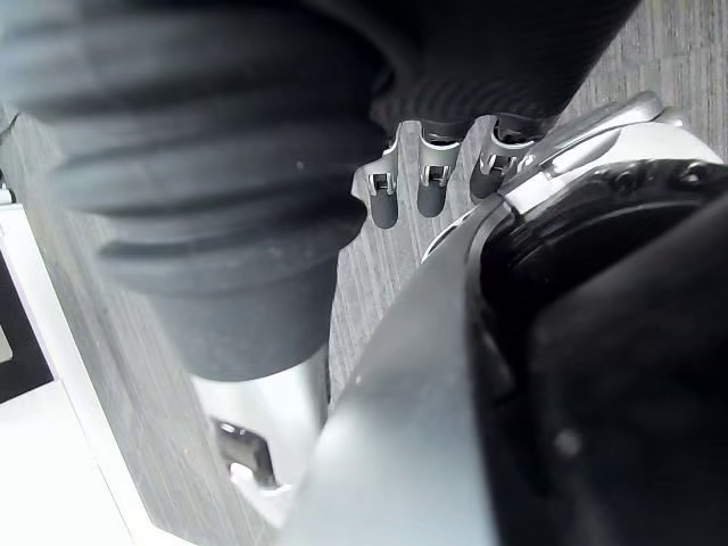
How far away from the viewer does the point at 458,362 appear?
6.8 centimetres

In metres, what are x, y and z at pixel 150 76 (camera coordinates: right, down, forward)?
(-0.025, -0.026, 0.042)

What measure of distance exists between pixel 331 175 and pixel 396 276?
55.5cm

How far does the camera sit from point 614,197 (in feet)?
0.382

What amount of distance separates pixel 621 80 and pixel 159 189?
54.4 centimetres

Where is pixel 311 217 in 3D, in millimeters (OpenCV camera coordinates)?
(-7, -12, 57)

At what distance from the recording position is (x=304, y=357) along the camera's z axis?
0.067 meters

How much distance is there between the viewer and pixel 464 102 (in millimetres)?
78

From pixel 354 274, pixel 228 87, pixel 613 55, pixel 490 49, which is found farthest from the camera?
pixel 354 274

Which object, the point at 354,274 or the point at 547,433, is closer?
the point at 547,433

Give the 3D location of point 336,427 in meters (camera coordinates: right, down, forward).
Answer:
(-0.004, 0.029, 0.070)

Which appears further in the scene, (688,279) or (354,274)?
(354,274)

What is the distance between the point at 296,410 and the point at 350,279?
1.911ft

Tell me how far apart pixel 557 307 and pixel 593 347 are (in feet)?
0.051

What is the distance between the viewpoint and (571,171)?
0.135 metres

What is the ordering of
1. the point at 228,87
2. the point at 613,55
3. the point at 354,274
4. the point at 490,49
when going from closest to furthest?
the point at 228,87 < the point at 490,49 < the point at 613,55 < the point at 354,274

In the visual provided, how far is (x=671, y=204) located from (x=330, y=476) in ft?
0.415

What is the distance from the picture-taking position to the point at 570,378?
0.226 feet

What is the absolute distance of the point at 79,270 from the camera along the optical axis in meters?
1.122

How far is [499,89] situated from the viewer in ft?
0.247

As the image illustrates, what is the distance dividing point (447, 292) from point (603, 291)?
3.7cm

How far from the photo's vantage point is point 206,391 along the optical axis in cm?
7.0
